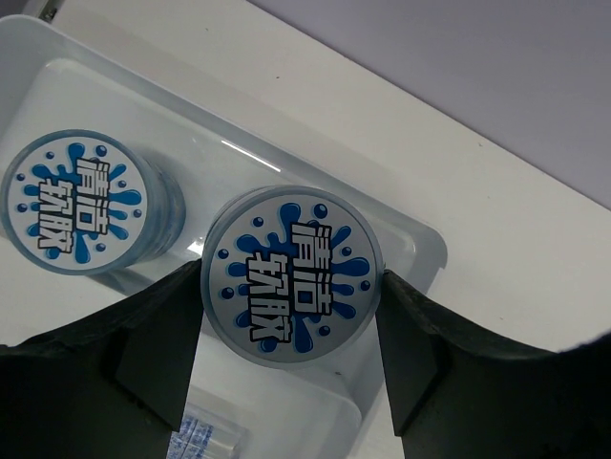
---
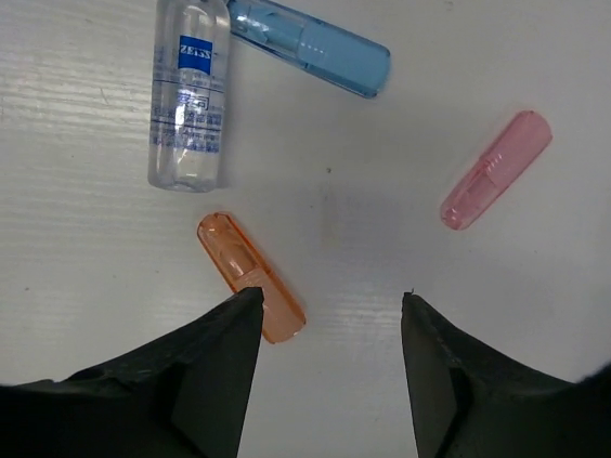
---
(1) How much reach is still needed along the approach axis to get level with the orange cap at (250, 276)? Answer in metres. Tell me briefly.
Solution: About 0.057 metres, forward only.
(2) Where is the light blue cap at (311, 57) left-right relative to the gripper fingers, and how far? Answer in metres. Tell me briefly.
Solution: 0.013 metres left, more or less.
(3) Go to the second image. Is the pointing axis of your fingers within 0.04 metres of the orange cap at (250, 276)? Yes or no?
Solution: No
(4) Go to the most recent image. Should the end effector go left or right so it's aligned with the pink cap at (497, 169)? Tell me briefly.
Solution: Right, judging by the image.
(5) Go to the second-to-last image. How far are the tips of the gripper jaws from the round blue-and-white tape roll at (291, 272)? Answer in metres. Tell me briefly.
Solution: It's 0.024 metres.
